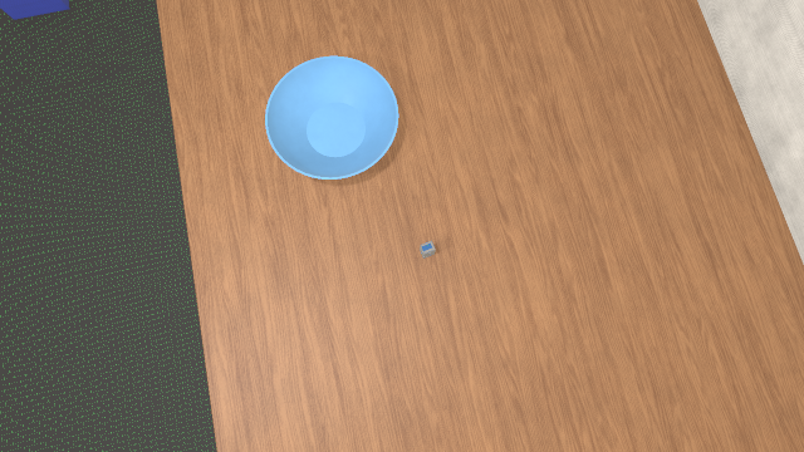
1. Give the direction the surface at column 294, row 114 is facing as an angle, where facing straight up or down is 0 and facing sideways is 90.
40 degrees
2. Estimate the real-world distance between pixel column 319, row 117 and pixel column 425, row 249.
13.6 inches
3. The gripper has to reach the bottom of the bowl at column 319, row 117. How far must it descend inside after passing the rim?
2.4 inches
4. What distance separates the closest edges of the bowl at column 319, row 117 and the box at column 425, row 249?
6.6 inches
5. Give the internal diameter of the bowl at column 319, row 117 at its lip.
9.5 inches
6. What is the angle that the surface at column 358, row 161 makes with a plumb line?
47 degrees
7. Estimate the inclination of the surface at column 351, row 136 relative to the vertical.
90 degrees
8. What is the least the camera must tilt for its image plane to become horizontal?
13 degrees
